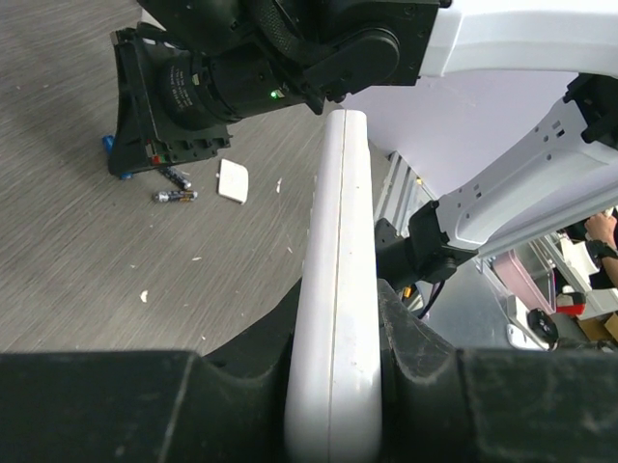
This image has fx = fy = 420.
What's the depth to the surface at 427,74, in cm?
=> 26.1 cm
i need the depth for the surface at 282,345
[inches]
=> 3.4 in
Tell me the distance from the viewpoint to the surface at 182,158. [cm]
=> 33.8 cm
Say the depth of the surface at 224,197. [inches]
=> 18.6 in
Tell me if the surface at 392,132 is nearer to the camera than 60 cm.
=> no
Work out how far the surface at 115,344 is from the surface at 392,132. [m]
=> 0.623 m
